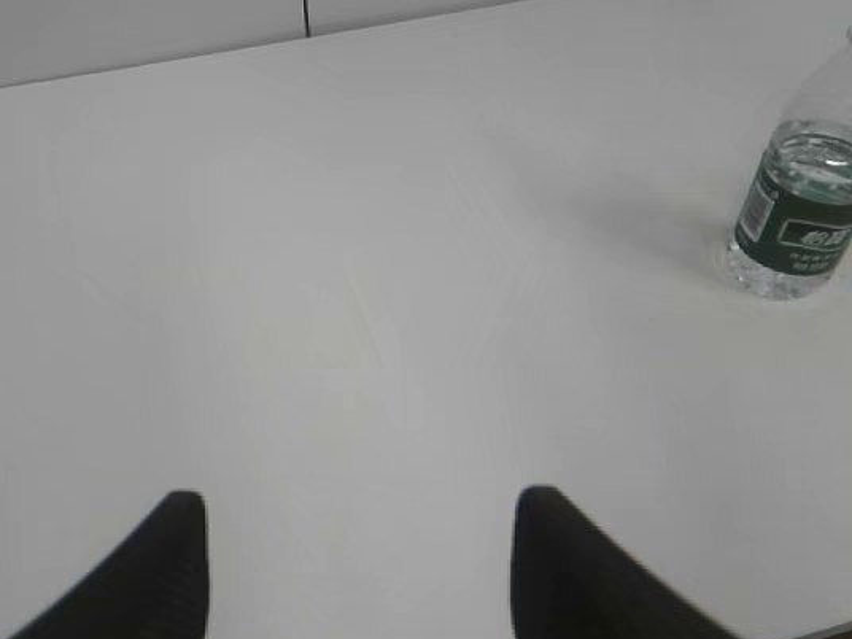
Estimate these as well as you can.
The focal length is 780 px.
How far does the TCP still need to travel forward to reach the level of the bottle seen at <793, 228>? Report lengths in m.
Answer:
~0.301m
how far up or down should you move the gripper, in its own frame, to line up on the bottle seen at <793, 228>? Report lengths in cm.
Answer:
down by 2.8cm
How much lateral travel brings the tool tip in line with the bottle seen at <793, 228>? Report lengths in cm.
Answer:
right by 22.9cm
